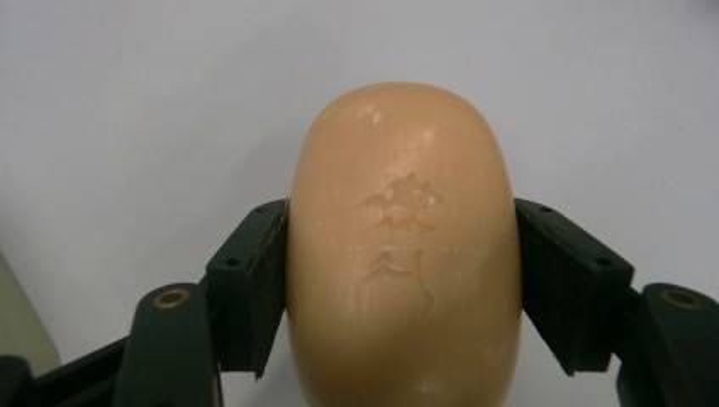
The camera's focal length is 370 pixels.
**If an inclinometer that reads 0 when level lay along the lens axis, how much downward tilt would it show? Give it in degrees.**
73°

